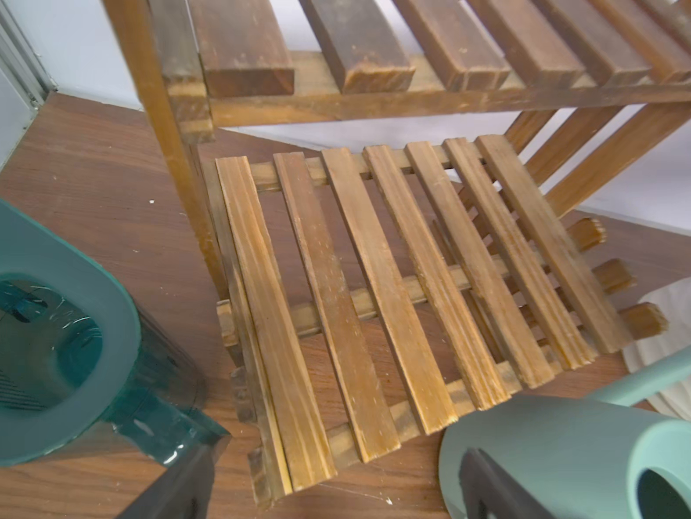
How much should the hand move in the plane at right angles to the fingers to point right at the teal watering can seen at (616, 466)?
7.0in right and 3.8in down
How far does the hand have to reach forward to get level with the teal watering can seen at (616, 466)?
~2.0in
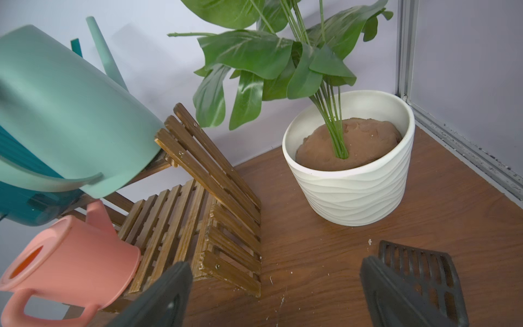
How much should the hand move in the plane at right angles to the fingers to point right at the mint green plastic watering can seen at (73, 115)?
8.6in left and 1.7in up
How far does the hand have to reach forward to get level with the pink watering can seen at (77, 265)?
~4.2in
